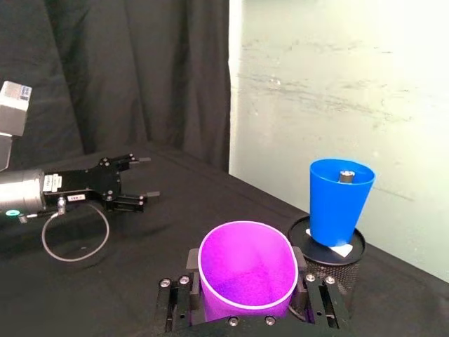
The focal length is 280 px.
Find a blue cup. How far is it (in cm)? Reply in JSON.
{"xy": [337, 201], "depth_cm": 26.6}
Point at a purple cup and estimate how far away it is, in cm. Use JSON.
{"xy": [247, 261], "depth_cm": 16.7}
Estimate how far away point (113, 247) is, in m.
0.440
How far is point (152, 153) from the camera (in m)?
0.816
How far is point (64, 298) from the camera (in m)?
0.352
